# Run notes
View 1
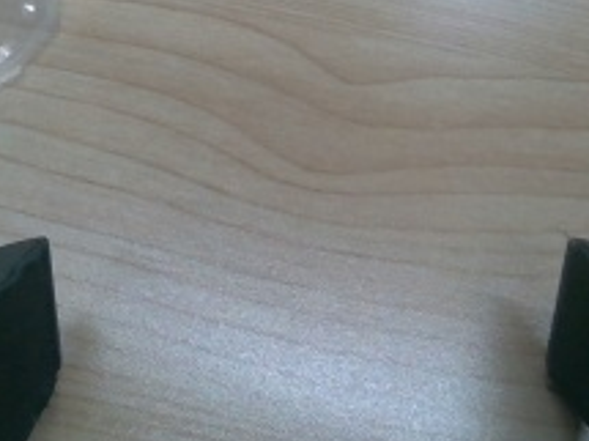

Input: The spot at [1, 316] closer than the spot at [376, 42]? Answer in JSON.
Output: {"answer": true}
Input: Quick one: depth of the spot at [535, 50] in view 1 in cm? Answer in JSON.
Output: {"answer_cm": 14.0}
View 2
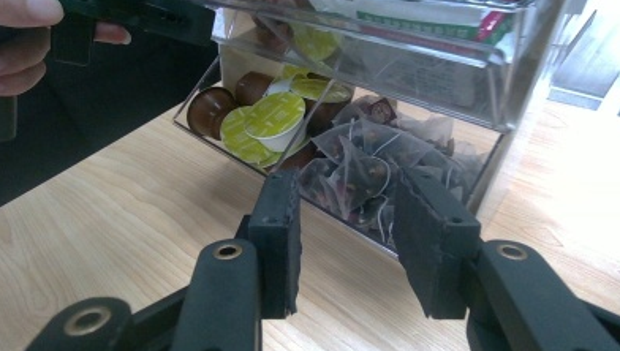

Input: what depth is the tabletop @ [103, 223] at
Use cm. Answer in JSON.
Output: {"answer_cm": 34.3}
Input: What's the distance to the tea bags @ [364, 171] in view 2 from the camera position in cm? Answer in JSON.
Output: {"answer_cm": 24.3}
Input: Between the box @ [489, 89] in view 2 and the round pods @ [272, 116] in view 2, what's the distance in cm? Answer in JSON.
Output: {"answer_cm": 16.2}
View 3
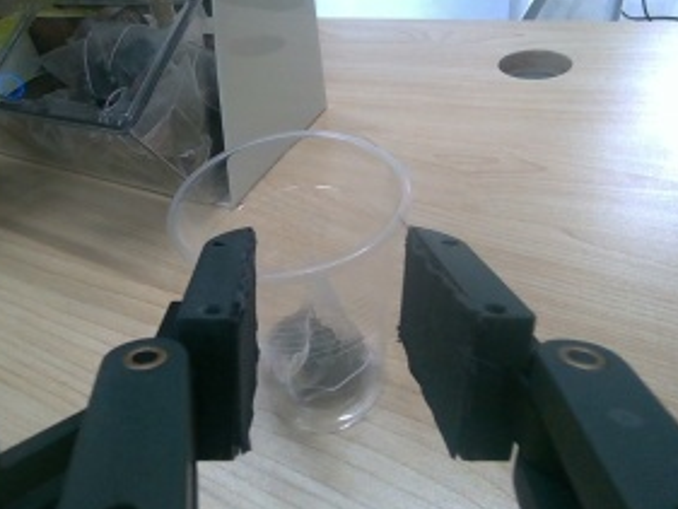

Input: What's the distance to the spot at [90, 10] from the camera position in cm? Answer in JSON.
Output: {"answer_cm": 32.1}
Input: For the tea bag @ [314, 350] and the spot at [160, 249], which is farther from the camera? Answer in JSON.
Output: {"answer": "spot at [160, 249]"}
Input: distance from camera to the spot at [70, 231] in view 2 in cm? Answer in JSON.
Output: {"answer_cm": 33.9}
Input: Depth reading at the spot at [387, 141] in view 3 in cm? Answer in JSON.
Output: {"answer_cm": 34.2}
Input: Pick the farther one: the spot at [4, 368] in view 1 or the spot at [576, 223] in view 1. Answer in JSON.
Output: {"answer": "spot at [576, 223] in view 1"}
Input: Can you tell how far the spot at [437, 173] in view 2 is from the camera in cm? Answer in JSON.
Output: {"answer_cm": 23.4}
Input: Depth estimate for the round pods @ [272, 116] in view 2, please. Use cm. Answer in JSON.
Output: {"answer_cm": 27.7}
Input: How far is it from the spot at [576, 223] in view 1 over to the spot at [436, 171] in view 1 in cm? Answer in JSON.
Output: {"answer_cm": 2.8}
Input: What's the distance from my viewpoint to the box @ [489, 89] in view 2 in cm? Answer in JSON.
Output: {"answer_cm": 16.7}
